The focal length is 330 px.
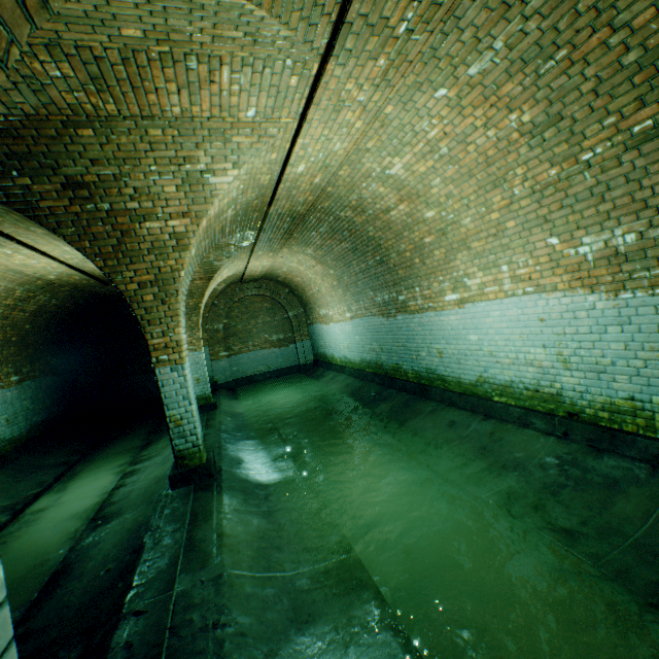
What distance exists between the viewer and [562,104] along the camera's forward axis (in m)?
3.10

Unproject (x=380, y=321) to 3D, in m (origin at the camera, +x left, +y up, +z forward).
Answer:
(-1.34, 0.20, 8.65)

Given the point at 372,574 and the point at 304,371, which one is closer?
the point at 372,574

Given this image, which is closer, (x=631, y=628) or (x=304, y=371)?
(x=631, y=628)

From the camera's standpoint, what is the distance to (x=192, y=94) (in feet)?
10.1

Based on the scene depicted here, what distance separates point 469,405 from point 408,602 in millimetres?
3665

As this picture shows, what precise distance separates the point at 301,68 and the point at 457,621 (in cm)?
490

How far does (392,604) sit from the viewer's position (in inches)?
113

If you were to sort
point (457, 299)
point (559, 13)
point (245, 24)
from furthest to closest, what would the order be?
point (457, 299) > point (559, 13) > point (245, 24)

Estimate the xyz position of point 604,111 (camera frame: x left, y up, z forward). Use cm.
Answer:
(-246, 195, 294)

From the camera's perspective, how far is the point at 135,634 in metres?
2.50

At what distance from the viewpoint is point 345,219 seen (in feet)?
23.0

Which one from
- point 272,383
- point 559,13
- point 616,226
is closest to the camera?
point 559,13

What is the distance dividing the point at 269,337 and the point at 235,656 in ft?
44.7

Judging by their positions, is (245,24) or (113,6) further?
(245,24)

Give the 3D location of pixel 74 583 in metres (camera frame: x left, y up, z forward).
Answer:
(2.88, -2.87, 3.73)

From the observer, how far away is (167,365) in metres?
4.95

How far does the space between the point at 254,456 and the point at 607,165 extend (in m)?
6.56

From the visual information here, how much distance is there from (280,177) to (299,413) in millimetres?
6504

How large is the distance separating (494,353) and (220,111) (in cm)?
493

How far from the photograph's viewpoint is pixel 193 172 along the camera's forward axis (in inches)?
158

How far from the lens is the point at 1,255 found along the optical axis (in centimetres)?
592

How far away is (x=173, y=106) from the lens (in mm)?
3191
